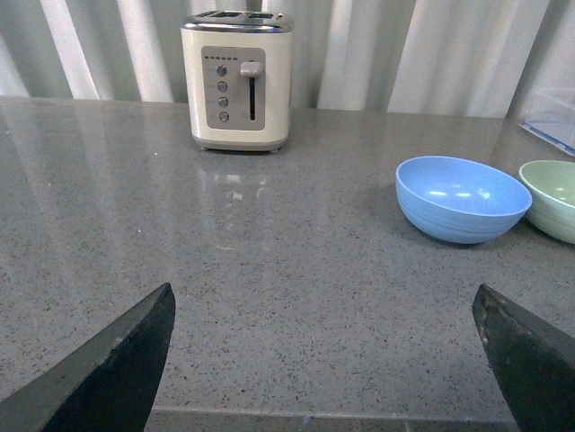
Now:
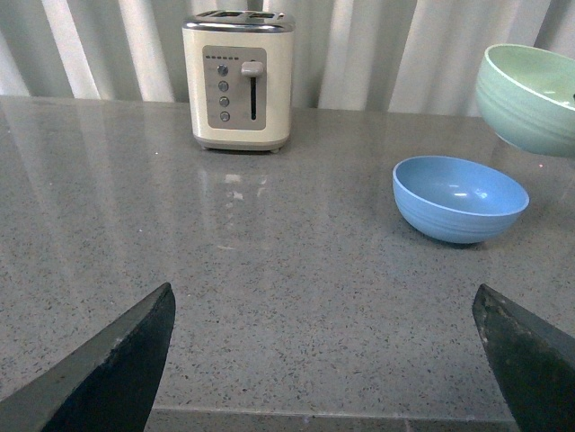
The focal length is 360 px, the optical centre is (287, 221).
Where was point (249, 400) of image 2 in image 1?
[247, 400]
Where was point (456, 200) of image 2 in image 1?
[459, 200]
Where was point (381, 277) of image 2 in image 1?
[380, 277]
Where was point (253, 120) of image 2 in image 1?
[252, 120]
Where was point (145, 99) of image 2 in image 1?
[144, 99]
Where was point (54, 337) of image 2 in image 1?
[52, 337]
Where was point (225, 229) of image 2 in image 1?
[223, 229]
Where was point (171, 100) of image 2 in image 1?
[170, 100]
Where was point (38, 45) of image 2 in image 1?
[37, 46]
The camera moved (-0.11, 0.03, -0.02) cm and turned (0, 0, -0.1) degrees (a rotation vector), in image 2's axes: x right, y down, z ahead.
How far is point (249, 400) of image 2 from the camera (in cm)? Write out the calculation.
Match in image 1: (247, 400)
Lens distortion: small
Corrected for the turn = (247, 400) rotated by (0, 0, 0.1) degrees = (247, 400)
Disparity in x = 247 - 249 = -2 px, too small to triangulate
Depth ≈ 22.9 cm
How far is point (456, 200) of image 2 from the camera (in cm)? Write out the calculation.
Match in image 1: (459, 200)
Lens distortion: small
Corrected for the turn = (459, 200) rotated by (0, 0, 0.1) degrees = (459, 200)
Disparity in x = 459 - 456 = 3 px, too small to triangulate
Depth ≈ 42.9 cm
